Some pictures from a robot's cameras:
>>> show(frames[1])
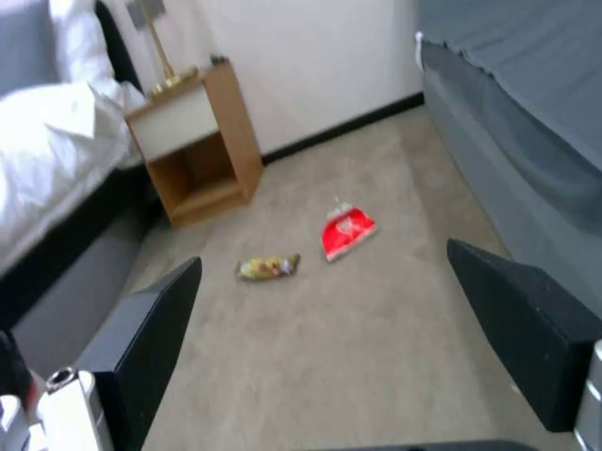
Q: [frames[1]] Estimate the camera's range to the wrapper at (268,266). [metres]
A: 0.924 metres
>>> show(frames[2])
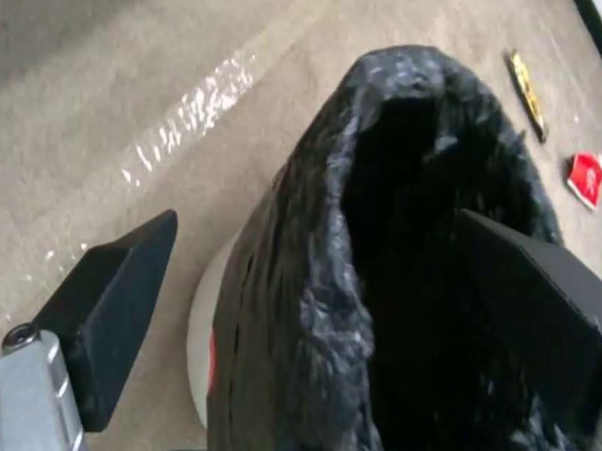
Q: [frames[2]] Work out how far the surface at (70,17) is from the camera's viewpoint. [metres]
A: 0.368 metres
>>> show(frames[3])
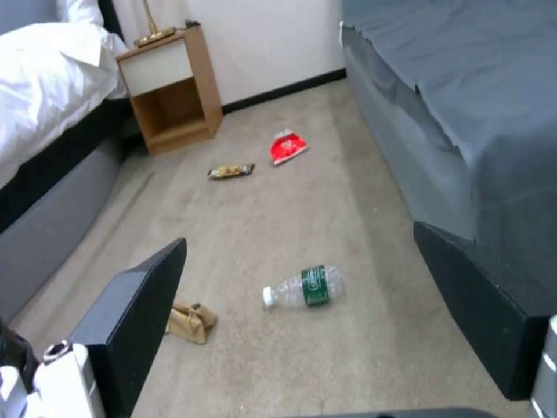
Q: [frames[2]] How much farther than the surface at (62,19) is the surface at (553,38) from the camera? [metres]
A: 0.860 metres
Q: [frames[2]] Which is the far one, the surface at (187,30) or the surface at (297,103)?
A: the surface at (297,103)
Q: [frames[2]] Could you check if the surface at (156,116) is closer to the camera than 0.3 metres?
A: no
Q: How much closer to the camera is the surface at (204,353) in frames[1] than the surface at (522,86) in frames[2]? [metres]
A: 0.169 metres
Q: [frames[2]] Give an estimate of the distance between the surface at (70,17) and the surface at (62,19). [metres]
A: 0.009 metres
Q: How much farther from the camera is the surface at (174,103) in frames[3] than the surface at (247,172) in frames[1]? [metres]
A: 0.450 metres
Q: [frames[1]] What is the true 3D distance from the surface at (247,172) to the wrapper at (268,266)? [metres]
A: 0.570 metres
